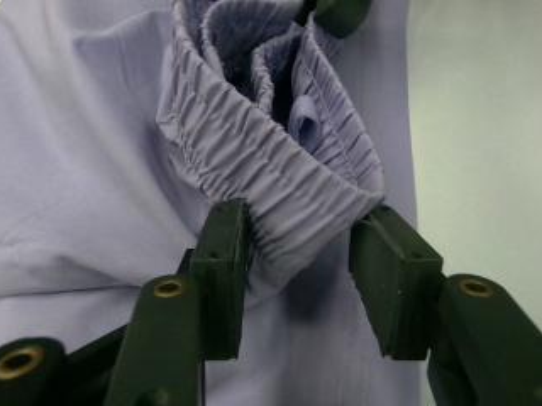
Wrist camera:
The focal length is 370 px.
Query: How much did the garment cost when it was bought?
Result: The photo can't tell us what the garment cost.
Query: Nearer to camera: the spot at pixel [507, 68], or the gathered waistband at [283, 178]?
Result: gathered waistband at [283, 178]
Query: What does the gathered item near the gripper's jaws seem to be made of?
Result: It seems to be made of soft woven cloth.
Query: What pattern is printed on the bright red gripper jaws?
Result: The gripper jaws aren't bright red; they are a dark, nearly black green, and no printed pattern shows on them.
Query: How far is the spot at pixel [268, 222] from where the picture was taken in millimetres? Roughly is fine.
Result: 97
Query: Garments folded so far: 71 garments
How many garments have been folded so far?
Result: So far, 71 garments have been folded.
